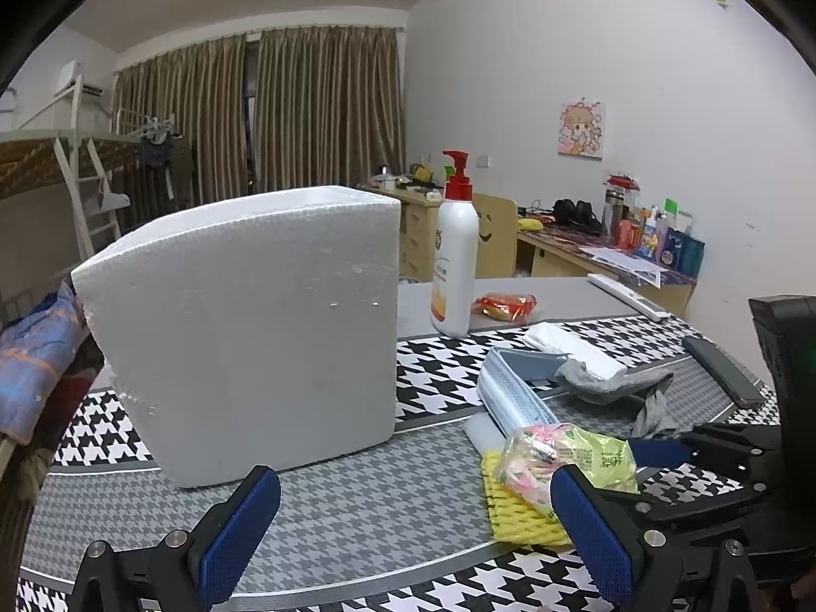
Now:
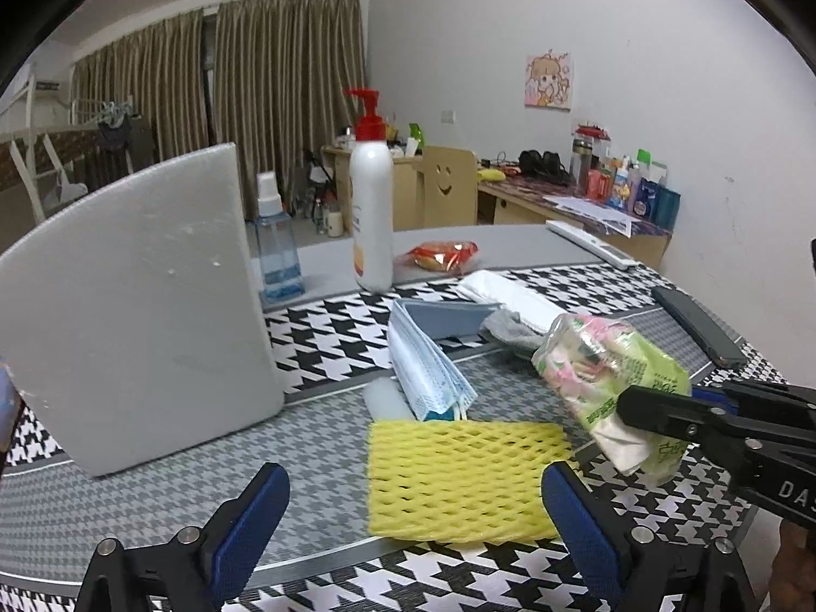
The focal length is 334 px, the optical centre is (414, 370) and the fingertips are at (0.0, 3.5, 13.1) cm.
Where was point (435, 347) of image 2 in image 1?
[529, 389]
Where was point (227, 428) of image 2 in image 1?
[339, 452]
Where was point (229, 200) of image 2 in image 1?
[396, 249]
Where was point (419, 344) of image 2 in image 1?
[513, 386]
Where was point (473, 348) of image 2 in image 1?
[544, 391]
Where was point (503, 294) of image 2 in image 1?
[566, 345]
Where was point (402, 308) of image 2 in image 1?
[498, 354]
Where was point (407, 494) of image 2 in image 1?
[519, 509]
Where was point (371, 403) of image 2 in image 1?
[472, 434]
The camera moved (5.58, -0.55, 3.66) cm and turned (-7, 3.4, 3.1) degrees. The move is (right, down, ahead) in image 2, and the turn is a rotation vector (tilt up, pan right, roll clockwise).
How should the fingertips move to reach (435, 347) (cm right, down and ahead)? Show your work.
Match in image 1: (529, 389)
Lens distortion: too large to triangulate
Depth ≈ 19.7 cm
Right of the camera = (x - centre x) × depth / focal length = (435 - 414) × 19.7 / 334 = 1.2 cm
Down from the camera = (y - centre y) × depth / focal length = (347 - 370) × 19.7 / 334 = -1.4 cm
From the fingertips = (right, down, depth) - fingertips = (1.2, -1.4, 19.7) - (0.0, 3.5, 13.1) = (1.2, -4.9, 6.6) cm
Would closing now pinch that exact spot? no
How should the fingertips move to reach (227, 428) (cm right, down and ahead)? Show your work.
Match in image 1: (339, 452)
Lens distortion: too large to triangulate
Depth ≈ 18.1 cm
Right of the camera ≈ -11.6 cm
Down from the camera ≈ 3.6 cm
From the fingertips = (right, down, depth) - fingertips = (-11.6, 3.6, 18.1) - (0.0, 3.5, 13.1) = (-11.6, 0.1, 5.0) cm
Would closing now pinch that exact spot? no
